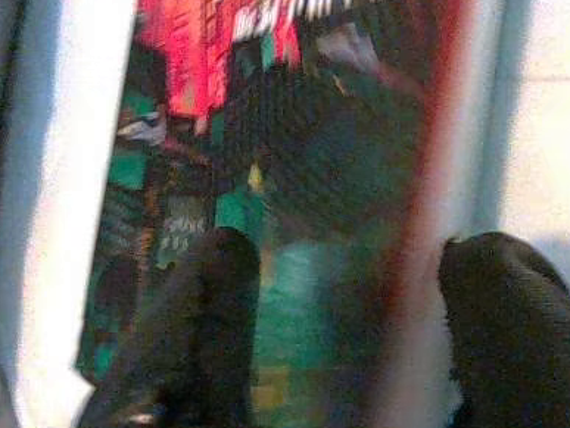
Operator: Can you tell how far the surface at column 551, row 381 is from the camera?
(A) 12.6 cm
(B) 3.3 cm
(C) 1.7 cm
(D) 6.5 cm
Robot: (D) 6.5 cm
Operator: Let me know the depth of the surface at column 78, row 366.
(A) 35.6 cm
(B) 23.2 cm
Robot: (B) 23.2 cm
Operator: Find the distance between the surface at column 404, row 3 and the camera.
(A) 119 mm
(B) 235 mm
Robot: (A) 119 mm
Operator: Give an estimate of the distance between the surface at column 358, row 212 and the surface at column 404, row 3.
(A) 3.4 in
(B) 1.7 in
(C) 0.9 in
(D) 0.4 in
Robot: (B) 1.7 in
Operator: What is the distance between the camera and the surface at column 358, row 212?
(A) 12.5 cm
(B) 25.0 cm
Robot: (A) 12.5 cm
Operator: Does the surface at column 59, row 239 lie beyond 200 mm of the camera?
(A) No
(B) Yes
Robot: (B) Yes
